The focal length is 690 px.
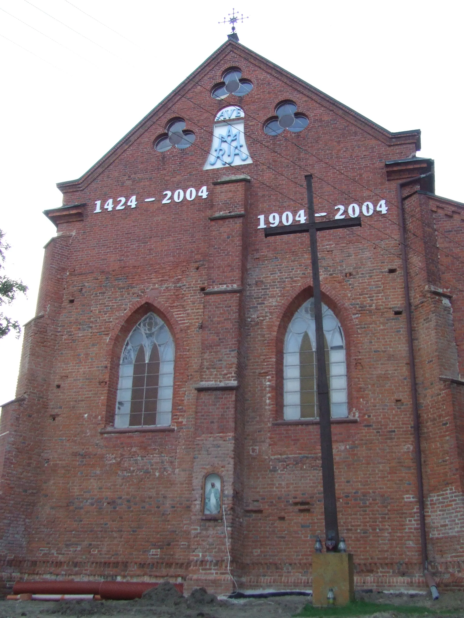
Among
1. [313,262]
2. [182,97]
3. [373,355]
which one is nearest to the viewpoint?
[313,262]

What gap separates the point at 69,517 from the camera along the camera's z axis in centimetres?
1391

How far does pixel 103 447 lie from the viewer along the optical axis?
14.4 metres

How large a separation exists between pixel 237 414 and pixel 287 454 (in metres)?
1.24

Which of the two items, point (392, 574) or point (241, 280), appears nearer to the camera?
point (392, 574)

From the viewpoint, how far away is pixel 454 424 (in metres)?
12.3

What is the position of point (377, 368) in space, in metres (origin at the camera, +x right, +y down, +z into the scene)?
(2.88, 1.19, 13.69)

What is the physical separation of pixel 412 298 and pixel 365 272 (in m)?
1.15

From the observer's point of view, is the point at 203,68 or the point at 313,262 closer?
the point at 313,262

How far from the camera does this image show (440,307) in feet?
44.5

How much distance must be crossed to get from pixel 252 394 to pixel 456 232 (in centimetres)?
554

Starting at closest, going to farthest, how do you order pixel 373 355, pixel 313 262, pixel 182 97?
1. pixel 313 262
2. pixel 373 355
3. pixel 182 97

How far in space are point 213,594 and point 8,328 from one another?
787 centimetres

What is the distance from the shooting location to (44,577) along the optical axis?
529 inches

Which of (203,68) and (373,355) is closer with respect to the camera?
(373,355)

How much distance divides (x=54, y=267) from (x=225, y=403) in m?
5.86

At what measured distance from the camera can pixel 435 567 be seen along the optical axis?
38.9 feet

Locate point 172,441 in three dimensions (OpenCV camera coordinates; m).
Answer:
(-1.20, 2.70, 13.99)

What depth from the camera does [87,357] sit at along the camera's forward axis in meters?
15.4

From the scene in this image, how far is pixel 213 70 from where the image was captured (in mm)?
18250

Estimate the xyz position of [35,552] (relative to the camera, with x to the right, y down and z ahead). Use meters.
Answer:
(-3.92, 4.86, 13.76)

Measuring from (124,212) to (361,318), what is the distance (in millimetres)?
6478

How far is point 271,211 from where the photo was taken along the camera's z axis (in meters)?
15.7
